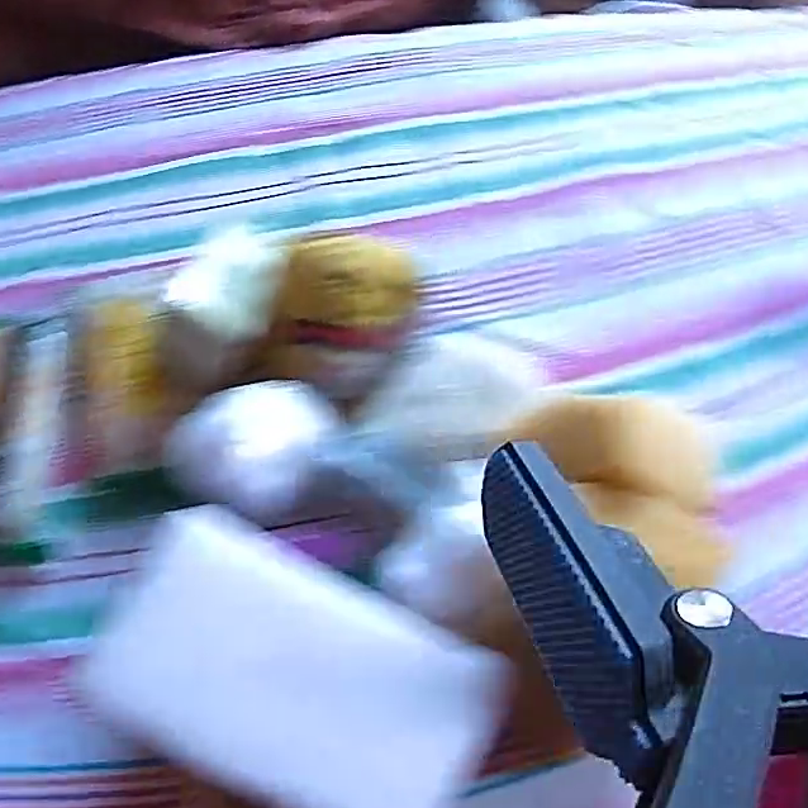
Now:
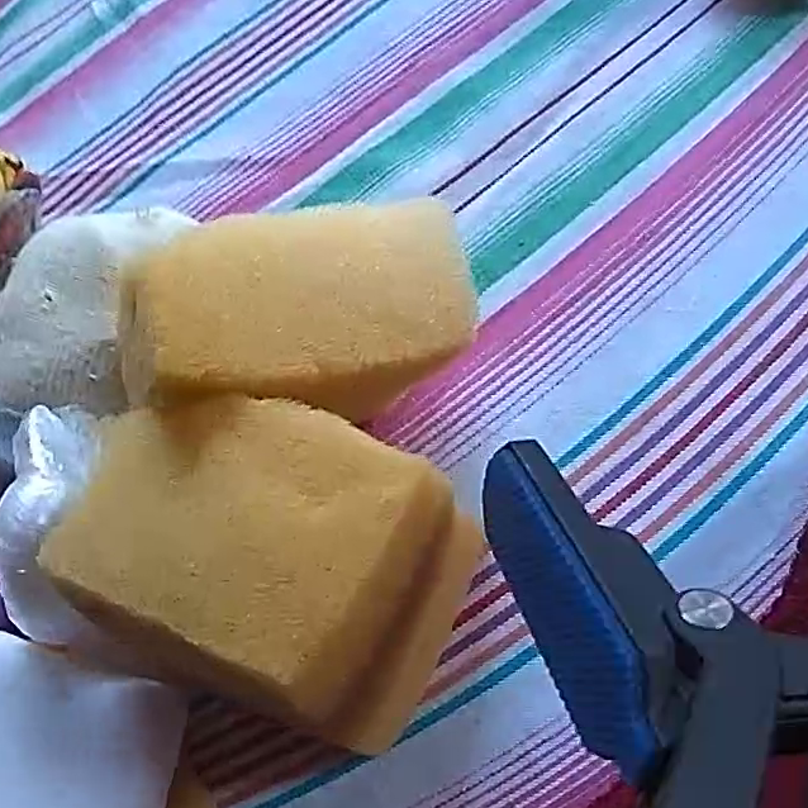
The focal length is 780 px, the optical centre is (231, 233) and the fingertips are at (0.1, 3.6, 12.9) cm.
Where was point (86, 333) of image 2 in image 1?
[481, 426]
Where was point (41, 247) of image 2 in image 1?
[453, 353]
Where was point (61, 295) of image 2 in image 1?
[470, 393]
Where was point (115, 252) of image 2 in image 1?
[510, 378]
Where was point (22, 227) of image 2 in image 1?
[422, 328]
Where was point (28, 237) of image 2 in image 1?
[421, 337]
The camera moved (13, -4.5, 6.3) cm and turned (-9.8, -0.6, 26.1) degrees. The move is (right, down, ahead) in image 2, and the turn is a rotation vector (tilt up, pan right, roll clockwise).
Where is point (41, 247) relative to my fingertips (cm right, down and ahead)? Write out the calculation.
Same point in image 1: (453, 353)
Lens distortion: small
Without the rotation = (453, 353) rotated by (9.8, 0.6, -26.1) degrees = (462, 112)
Parallax in x = 462 − 41 = 421 px
Pixels from centre = 462 − 231 = 231 px
Depth = (focal length × move right − pixels from centre × move ahead) ÷ parallax = (780 × 13 − 231 × 6.3) ÷ 421 = (10140 − 1455.3) ÷ 421 = 8684.7 ÷ 421 = 20.6 cm
Right of the camera = (x − centre x) × depth ÷ focal length = (41 − 231) × 20.6 ÷ 780 = -5.0 cm
Down from the camera = (y − centre y) × depth ÷ focal length = (247 − 233) × 20.6 ÷ 780 = 0.4 cm
From the fingertips = (right, down, depth) − fingertips = (-5.0, 0.4, 20.6) − (0.1, 3.6, 12.9) = (-5.1, -3.2, 7.7) cm
If I closed now, would that point be between the fingertips? no
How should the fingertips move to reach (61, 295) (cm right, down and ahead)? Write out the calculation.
Same point in image 1: (470, 393)
Lens distortion: small
Without the rotation = (470, 393) rotated by (9.8, 0.6, -26.1) degrees = (493, 140)
Parallax in x = 493 − 61 = 432 px
Pixels from centre = 493 − 231 = 262 px
Depth = (focal length × move right − pixels from centre × move ahead) ÷ parallax = (780 × 13 − 262 × 6.3) ÷ 432 = (10140 − 1650.6) ÷ 432 = 8489.4 ÷ 432 = 19.7 cm
Right of the camera = (x − centre x) × depth ÷ focal length = (61 − 231) × 19.7 ÷ 780 = -4.3 cm
Down from the camera = (y − centre y) × depth ÷ focal length = (295 − 233) × 19.7 ÷ 780 = 1.6 cm
From the fingertips = (right, down, depth) − fingertips = (-4.3, 1.6, 19.7) − (0.1, 3.6, 12.9) = (-4.4, -2.0, 6.8) cm
If I closed now, would that point be between the fingertips? no
